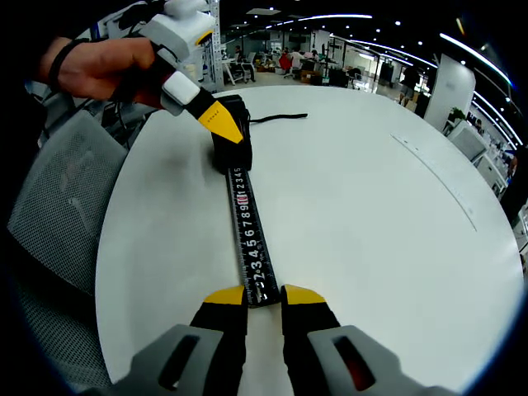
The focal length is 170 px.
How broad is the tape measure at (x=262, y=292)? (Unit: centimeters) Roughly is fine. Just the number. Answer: 2
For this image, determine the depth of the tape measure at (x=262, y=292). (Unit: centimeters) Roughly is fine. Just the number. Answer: 11
